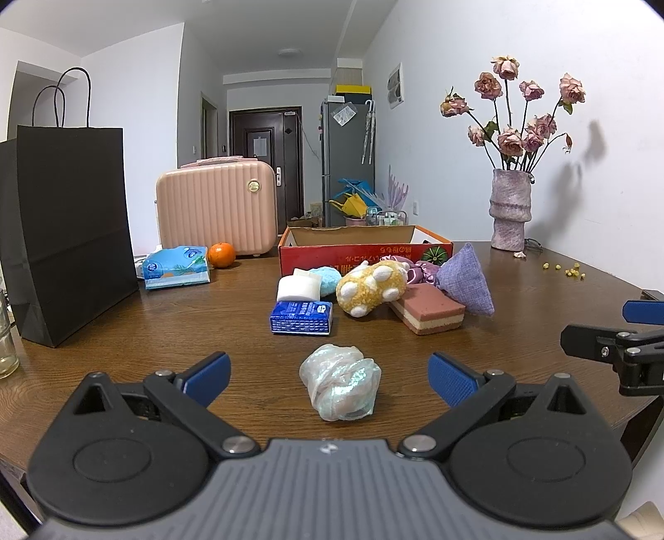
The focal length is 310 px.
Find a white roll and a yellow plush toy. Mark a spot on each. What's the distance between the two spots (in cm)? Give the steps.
White roll: at (299, 288), depth ≈ 41.9 cm
Yellow plush toy: at (370, 286), depth ≈ 40.7 cm
Offset in the image plane ≈ 9.6 cm
Depth offset = 41.9 − 40.7 = 1.2 cm
Distance = √(offset in the image plane² + depth offset²) = √(9.6² + 1.2²) = 9.7 cm
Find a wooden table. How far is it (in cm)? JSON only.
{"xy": [167, 324], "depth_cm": 40.9}
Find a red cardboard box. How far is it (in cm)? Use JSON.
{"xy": [364, 248], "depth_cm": 55.2}
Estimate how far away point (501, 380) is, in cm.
8.8
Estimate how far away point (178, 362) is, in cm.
32.1
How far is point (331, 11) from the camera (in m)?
2.230
